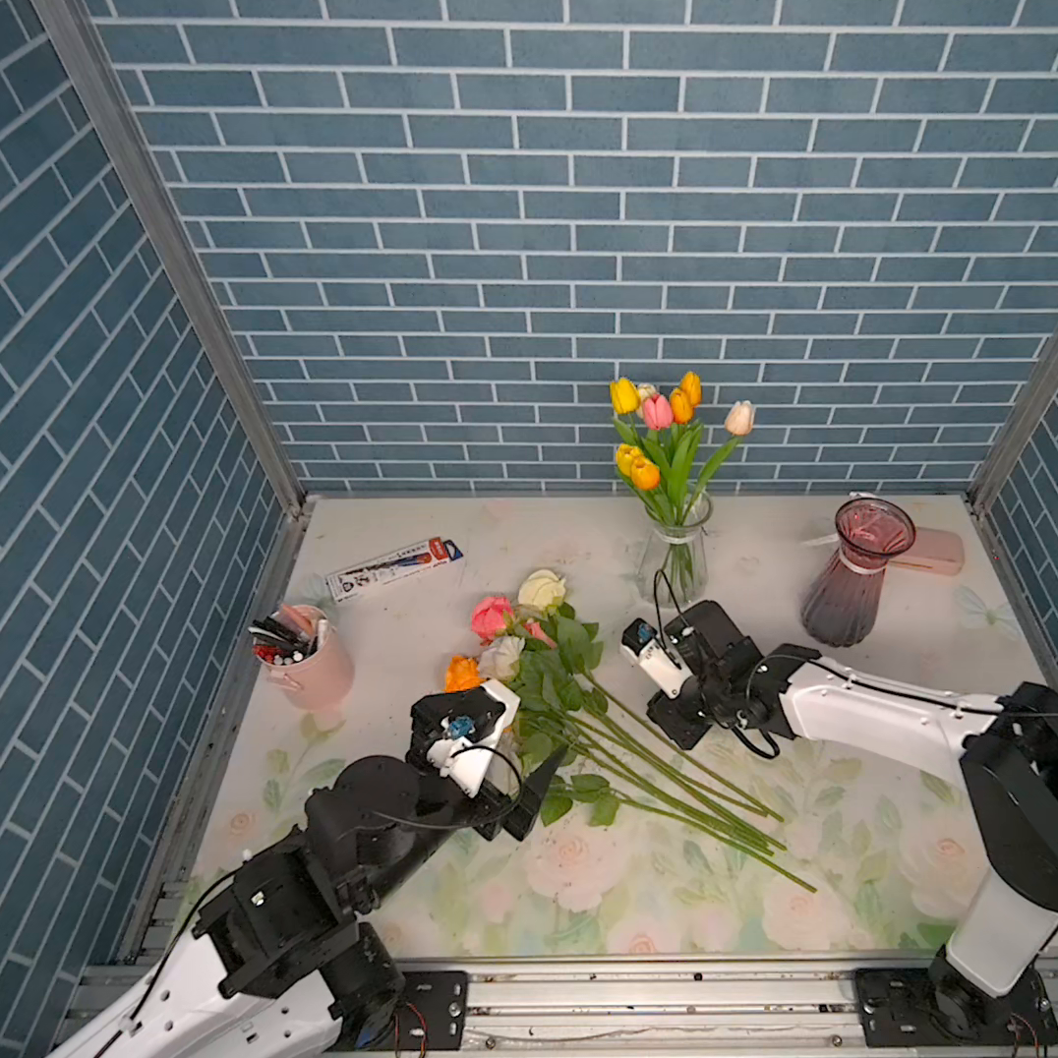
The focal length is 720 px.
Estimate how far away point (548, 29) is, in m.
0.754
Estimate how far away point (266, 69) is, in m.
0.783
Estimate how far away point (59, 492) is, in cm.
73.5
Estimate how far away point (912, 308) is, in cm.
100.3
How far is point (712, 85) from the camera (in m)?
0.789
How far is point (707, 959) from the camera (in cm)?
80.3
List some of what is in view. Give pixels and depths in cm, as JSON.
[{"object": "pink rose", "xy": [488, 617], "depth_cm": 100.1}, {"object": "pale pink tulip", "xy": [739, 422], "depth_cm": 93.5}, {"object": "cream rose", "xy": [540, 586], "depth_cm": 106.0}, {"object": "aluminium base rail", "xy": [559, 1050], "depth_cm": 73.7}, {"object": "pink pen holder cup", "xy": [309, 656], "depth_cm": 89.5}]
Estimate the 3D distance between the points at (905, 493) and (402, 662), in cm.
88.1
